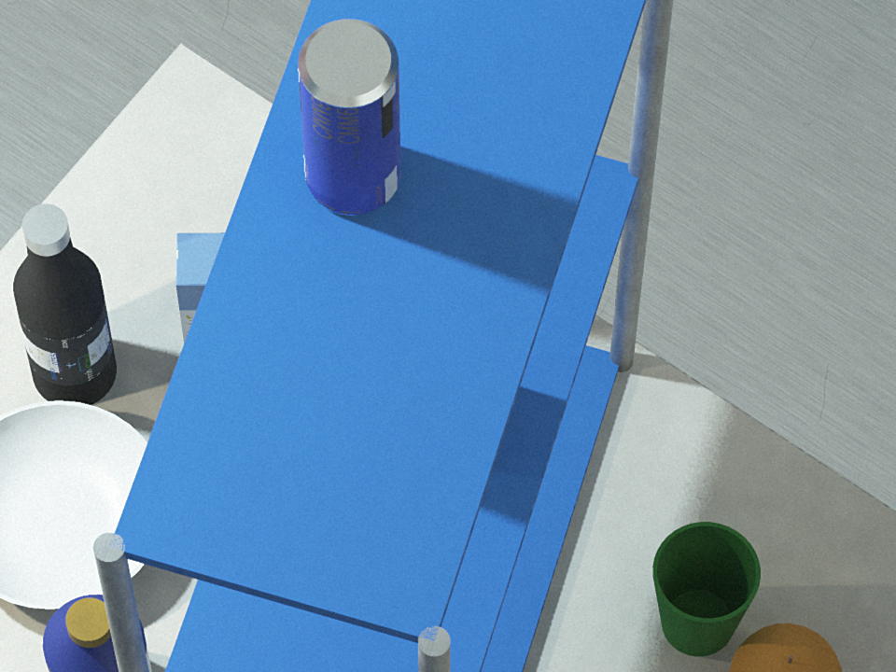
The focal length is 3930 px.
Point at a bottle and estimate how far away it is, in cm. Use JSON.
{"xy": [63, 313], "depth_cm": 263.3}
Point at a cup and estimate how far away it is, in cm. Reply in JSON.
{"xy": [704, 585], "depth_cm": 270.0}
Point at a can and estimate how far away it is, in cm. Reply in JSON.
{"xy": [350, 116], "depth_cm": 206.4}
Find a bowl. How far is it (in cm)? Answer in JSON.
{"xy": [61, 497], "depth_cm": 273.3}
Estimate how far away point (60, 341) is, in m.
2.66
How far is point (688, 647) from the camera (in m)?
2.67
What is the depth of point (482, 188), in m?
2.18
